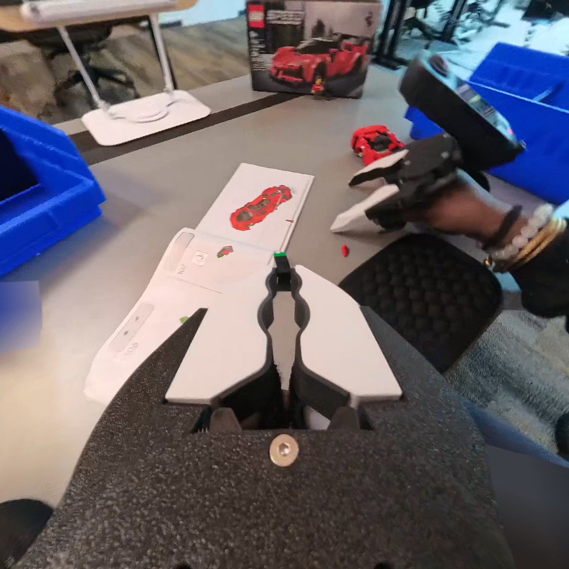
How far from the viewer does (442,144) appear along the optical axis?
0.809 feet

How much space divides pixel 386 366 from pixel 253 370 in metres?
0.039

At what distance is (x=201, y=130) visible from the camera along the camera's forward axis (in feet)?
1.544

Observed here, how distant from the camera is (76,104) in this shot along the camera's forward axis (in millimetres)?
2081

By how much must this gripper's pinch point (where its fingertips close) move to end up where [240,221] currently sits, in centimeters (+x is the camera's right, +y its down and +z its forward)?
(-6.1, -7.8, 18.6)

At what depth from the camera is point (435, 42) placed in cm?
305.2

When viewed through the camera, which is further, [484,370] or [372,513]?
[484,370]

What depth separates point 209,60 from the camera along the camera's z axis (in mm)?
2681

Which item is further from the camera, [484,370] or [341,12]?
[484,370]

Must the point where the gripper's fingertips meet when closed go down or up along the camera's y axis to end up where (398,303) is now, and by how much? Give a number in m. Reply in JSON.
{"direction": "down", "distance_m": 0.028}

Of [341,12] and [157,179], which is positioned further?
[341,12]

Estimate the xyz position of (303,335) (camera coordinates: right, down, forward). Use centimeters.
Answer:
(0.7, 1.8, 8.3)

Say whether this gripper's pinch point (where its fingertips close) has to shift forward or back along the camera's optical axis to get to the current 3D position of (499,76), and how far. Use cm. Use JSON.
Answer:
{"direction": "forward", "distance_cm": 30.7}

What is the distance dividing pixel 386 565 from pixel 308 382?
1.48 inches

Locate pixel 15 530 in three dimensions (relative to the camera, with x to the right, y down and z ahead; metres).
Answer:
(-0.171, 0.156, 0.152)

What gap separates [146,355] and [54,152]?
0.275 metres

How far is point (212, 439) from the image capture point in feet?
0.169

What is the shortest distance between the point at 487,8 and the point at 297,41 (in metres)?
5.042

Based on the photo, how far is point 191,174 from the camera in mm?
391

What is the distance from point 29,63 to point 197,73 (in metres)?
1.884

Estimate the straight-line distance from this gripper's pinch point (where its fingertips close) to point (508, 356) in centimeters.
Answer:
120.0

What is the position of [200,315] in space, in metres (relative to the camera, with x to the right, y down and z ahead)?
(-0.033, 0.012, 0.092)

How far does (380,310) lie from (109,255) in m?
0.326

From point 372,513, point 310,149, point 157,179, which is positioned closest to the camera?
point 372,513

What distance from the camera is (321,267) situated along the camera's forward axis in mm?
290

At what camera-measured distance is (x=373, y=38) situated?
46.9 centimetres

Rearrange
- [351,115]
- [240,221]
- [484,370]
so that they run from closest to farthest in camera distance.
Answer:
1. [240,221]
2. [351,115]
3. [484,370]
